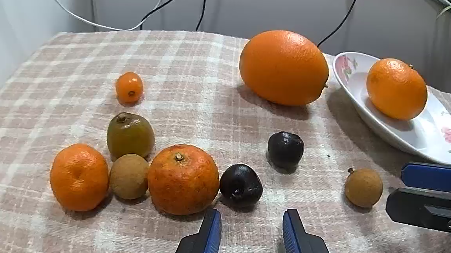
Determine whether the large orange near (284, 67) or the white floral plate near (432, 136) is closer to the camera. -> the large orange
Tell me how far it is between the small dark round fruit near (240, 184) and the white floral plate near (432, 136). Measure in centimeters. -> 24 centimeters
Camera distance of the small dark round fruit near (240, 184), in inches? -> 5 inches
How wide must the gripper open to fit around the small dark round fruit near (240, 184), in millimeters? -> 24 millimeters
